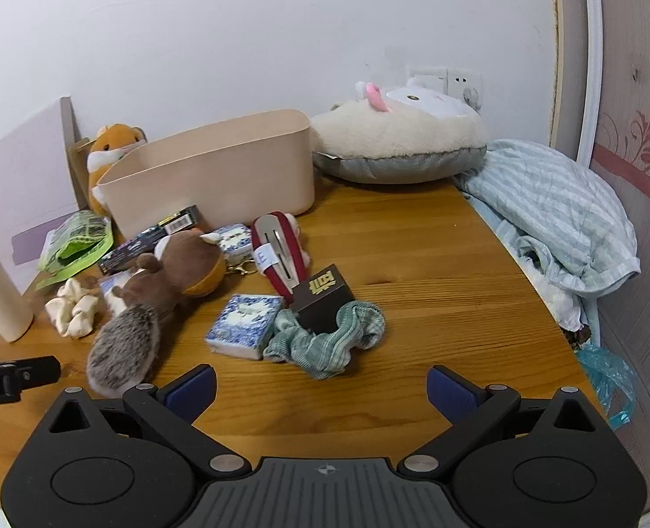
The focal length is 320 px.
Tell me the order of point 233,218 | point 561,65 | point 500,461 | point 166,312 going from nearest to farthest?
1. point 500,461
2. point 166,312
3. point 233,218
4. point 561,65

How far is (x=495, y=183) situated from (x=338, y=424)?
0.448 meters

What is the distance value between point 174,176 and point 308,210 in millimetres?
186

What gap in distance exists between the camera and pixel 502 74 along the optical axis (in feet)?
1.934

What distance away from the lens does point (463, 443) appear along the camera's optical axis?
0.196 ft

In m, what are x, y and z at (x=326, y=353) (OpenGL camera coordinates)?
(0.001, -0.057, -0.205)

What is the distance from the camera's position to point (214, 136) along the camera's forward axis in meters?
0.519

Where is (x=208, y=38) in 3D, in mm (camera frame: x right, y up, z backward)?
(-239, 476, -539)

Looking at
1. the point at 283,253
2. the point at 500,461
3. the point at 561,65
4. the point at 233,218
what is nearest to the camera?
the point at 500,461

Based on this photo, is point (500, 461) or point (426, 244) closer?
point (500, 461)

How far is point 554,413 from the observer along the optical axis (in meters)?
0.063

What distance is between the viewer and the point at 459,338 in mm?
251

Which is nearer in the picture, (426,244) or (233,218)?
(426,244)

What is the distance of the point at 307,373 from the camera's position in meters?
0.241

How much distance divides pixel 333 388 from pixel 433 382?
12.1 cm

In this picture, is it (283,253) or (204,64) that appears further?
(204,64)

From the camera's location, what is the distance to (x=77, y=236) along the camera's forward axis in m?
0.436

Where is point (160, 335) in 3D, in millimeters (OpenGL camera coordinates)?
(-159, -67, -286)

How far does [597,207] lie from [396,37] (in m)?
0.502

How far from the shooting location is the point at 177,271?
0.906 feet

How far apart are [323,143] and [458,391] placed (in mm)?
428

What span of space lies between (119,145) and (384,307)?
1.653 feet

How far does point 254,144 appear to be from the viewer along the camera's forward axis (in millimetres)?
354
